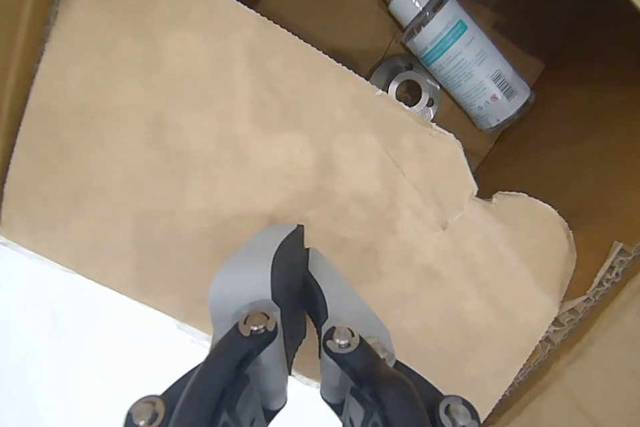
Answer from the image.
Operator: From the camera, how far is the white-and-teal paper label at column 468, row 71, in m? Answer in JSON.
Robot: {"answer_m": 0.201}
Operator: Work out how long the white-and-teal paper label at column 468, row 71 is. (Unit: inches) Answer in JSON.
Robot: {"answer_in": 3.3}
